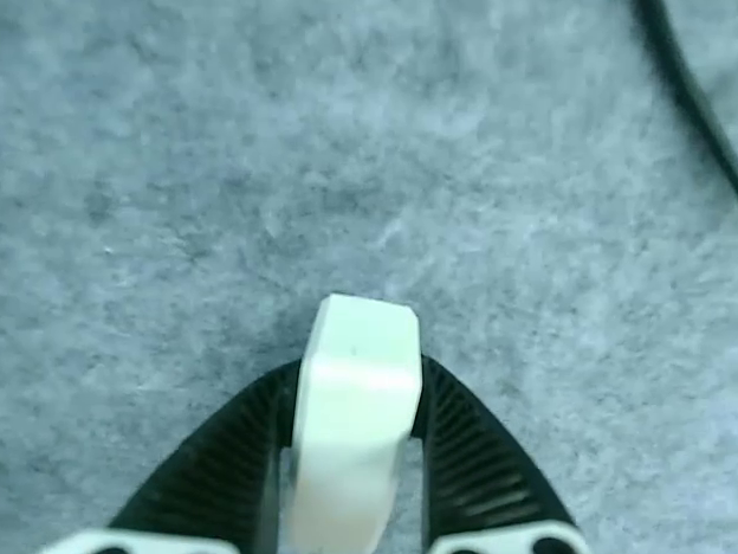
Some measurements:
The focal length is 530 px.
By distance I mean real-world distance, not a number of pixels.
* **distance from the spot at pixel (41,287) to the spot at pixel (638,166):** 12.0 centimetres
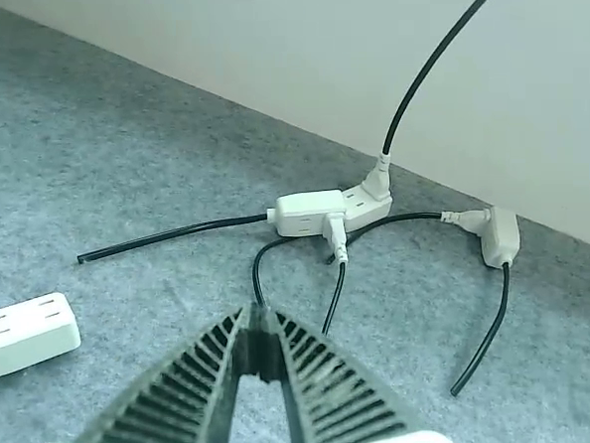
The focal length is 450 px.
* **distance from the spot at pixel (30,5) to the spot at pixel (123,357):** 49.9 centimetres
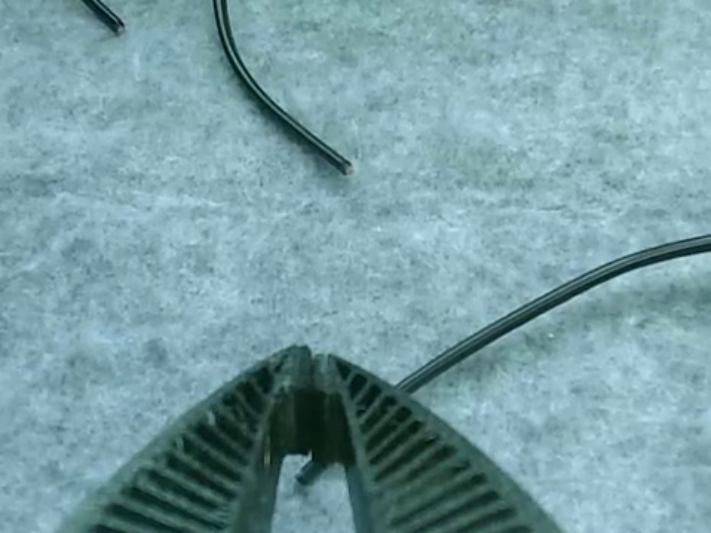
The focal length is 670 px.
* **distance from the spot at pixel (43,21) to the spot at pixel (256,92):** 7.6 centimetres
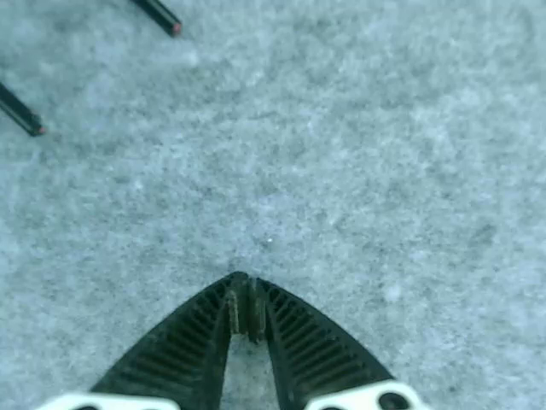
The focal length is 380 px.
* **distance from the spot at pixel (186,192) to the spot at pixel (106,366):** 6.5 centimetres
